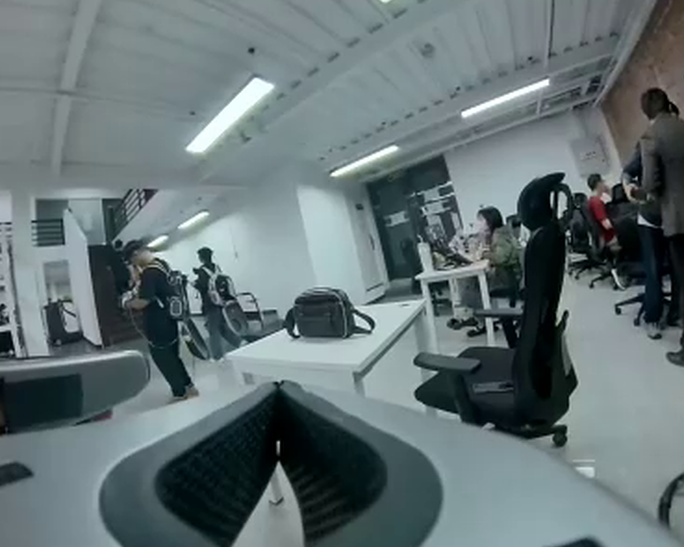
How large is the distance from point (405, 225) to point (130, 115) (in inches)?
190.24

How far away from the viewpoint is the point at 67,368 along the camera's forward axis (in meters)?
0.09

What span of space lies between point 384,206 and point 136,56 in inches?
192.18

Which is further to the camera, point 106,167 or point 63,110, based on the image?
point 106,167

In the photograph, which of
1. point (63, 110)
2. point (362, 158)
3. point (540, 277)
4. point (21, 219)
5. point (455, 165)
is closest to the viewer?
point (540, 277)

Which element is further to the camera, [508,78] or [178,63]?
[508,78]

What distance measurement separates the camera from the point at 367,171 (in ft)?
17.70

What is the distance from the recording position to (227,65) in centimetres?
188.3

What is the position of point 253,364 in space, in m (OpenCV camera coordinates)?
(-0.318, 0.341, 0.983)

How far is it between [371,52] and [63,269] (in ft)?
26.41

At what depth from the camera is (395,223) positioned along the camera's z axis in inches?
219.63

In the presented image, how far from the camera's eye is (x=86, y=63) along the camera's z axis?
3.925 ft

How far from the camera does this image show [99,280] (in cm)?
380.7

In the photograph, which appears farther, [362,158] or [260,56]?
[362,158]

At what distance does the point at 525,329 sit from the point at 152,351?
2549 mm

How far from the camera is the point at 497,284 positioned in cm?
255.9

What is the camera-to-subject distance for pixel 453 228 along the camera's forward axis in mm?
4005

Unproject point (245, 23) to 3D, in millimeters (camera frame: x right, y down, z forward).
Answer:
(-617, -1824, 1503)

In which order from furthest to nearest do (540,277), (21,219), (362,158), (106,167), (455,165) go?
(455,165) > (362,158) > (106,167) > (21,219) > (540,277)

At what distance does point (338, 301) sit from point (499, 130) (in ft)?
15.92

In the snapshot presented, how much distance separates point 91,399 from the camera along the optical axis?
0.10 m

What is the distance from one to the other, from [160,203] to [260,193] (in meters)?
1.95

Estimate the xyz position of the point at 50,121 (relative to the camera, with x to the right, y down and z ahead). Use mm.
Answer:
(-2651, -1408, 1510)
